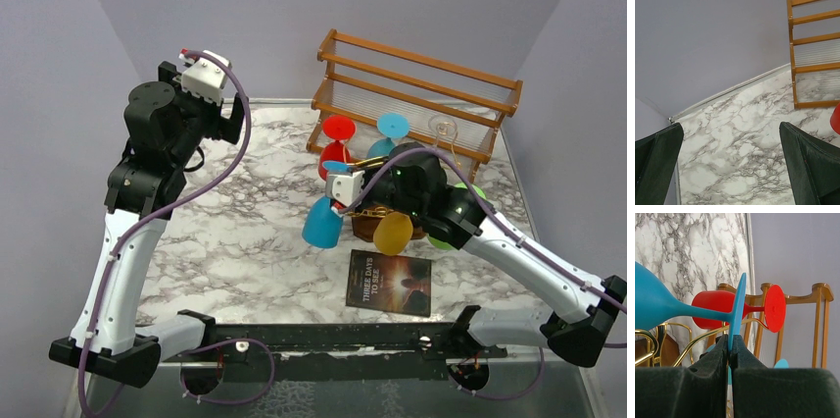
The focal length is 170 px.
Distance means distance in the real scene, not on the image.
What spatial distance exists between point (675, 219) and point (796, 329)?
0.524 m

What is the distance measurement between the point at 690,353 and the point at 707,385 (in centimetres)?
44.2

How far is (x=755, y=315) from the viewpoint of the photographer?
64.9 cm

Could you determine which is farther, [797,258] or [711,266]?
[797,258]

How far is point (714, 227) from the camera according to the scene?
0.543 metres

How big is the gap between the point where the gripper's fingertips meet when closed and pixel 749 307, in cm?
14.6

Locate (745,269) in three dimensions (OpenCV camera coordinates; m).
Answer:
(0.030, -0.182, 0.668)

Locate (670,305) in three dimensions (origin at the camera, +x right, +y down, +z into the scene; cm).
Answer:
(-5.4, -0.8, 13.4)

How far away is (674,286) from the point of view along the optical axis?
434 mm

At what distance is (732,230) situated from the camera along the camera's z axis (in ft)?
2.013

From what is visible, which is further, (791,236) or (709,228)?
(791,236)

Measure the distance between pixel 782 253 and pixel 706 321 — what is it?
0.459 meters

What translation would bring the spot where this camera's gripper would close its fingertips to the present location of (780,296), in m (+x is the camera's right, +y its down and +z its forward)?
(0.076, -0.050, 0.128)

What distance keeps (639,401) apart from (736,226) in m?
0.696

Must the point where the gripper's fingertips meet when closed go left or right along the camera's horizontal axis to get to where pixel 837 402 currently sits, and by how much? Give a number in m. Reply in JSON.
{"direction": "right", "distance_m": 0.024}

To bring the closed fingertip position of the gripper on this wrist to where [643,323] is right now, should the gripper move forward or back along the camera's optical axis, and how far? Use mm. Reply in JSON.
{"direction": "back", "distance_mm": 22}

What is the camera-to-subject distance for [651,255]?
0.389 meters

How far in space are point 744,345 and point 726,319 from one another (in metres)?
0.035

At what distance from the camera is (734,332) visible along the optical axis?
135 mm

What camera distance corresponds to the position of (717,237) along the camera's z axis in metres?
0.555

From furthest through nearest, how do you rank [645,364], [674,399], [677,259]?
[677,259], [645,364], [674,399]

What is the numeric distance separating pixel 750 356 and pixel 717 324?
9.74 inches

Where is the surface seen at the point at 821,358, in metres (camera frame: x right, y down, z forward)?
(0.226, 0.116, 0.448)

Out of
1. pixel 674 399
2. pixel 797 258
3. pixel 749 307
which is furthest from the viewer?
pixel 797 258

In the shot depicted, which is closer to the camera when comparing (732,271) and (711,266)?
(711,266)

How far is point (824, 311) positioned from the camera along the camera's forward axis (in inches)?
18.81

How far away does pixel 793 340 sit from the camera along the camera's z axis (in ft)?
2.085
